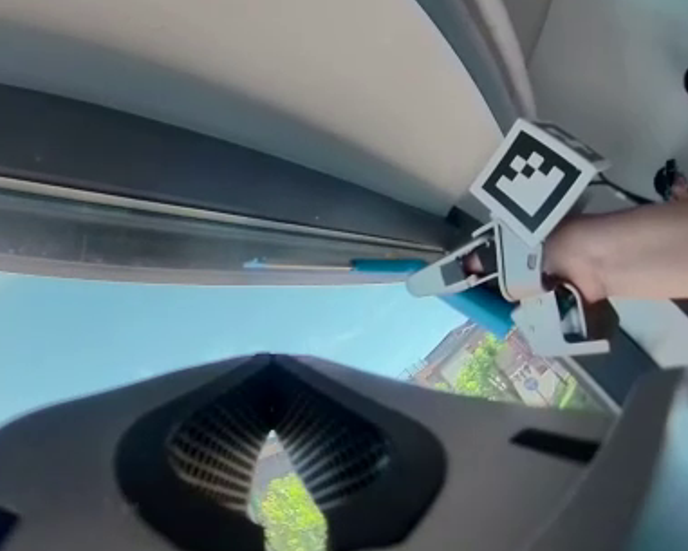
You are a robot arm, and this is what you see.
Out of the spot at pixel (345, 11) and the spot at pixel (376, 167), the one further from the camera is the spot at pixel (376, 167).
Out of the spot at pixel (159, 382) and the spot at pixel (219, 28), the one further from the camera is the spot at pixel (219, 28).
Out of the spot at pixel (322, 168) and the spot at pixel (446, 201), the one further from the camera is the spot at pixel (446, 201).
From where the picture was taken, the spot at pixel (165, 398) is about 68 millimetres away.
